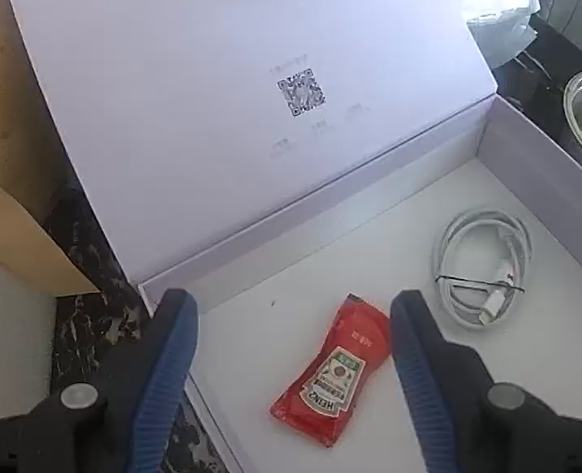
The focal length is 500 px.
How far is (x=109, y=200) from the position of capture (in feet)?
0.708

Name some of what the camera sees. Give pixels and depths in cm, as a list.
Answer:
- ketchup sachet [333,372]: 24.1 cm
- box [549,174]: 25.7 cm

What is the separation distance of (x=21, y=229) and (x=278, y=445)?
0.541 feet

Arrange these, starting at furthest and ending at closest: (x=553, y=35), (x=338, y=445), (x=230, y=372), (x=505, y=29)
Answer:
(x=553, y=35)
(x=505, y=29)
(x=230, y=372)
(x=338, y=445)

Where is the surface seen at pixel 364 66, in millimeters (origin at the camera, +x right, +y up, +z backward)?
(38, 86, -241)

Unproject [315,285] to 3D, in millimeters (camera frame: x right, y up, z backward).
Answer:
(13, -27, -275)

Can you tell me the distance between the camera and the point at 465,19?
0.257 m

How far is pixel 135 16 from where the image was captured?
8.45 inches

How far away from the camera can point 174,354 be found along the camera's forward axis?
3.98 inches

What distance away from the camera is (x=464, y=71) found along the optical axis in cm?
25.7

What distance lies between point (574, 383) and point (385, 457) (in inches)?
4.30

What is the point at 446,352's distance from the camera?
0.096m

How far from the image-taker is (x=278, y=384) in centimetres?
24.9

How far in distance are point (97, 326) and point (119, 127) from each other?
124mm

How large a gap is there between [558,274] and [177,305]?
236 millimetres

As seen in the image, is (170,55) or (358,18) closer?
(170,55)

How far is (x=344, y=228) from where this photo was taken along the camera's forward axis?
0.282 meters

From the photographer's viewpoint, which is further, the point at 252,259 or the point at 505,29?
the point at 505,29
